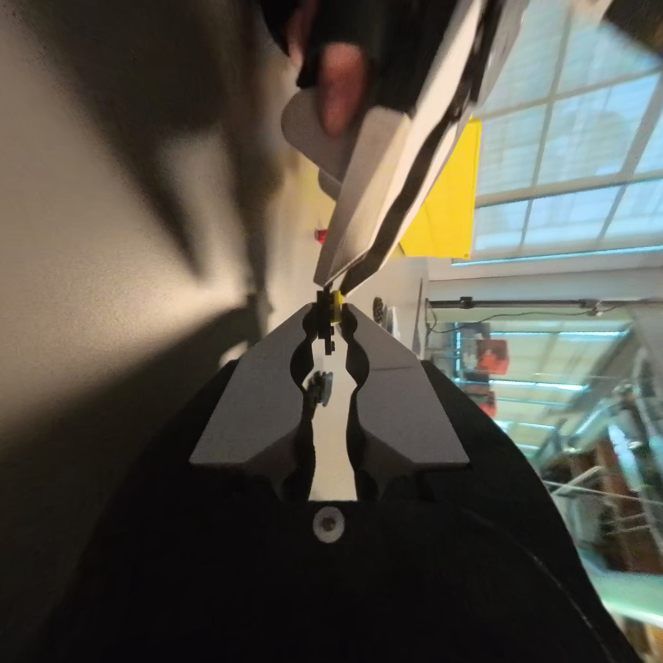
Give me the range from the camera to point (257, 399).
approx. 0.08 metres

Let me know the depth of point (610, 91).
approx. 2.01 metres

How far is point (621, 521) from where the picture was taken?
approx. 4.07 metres

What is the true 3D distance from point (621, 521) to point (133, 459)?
approx. 6.47 metres

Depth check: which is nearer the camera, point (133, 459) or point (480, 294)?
point (133, 459)

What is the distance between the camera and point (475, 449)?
approx. 0.07 metres

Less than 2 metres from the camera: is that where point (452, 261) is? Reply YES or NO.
NO

